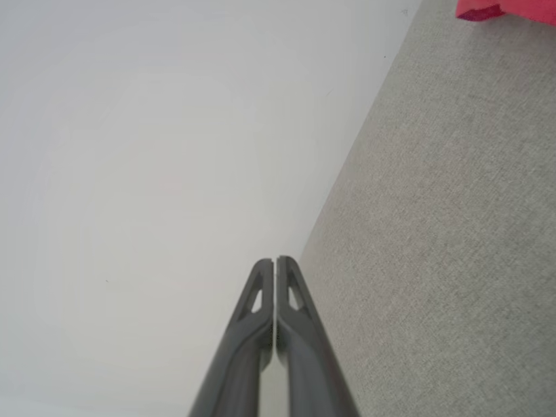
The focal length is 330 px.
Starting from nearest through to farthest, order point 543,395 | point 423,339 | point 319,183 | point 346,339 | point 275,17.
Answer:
point 543,395 → point 423,339 → point 346,339 → point 275,17 → point 319,183

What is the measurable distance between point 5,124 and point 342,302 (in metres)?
0.532

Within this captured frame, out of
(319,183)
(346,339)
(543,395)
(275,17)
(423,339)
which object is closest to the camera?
(543,395)

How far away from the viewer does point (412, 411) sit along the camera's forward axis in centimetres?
20.1

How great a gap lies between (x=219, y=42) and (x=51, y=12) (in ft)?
0.717

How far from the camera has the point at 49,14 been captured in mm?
419

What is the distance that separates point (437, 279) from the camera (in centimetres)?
20.7

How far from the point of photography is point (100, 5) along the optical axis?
16.65 inches

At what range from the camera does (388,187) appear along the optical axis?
0.954 ft

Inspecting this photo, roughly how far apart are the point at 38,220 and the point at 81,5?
352 mm

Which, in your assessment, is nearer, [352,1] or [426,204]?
[426,204]

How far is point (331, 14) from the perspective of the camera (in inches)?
19.57

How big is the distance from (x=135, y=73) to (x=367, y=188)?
14.34 inches

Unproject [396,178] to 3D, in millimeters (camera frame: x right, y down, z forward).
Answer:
(99, -25, 284)

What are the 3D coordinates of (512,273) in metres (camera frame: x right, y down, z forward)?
(0.114, 0.032, 0.164)

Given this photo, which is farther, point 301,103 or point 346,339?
point 301,103

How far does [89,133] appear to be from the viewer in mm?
501

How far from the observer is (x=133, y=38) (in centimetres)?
44.7

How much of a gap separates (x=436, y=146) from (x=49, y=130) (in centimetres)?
52.3

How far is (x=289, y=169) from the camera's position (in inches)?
23.63

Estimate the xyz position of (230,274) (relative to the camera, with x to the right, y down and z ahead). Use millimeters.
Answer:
(-99, 139, 696)

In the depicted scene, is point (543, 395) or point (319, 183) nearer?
point (543, 395)

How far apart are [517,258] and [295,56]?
44.1 centimetres
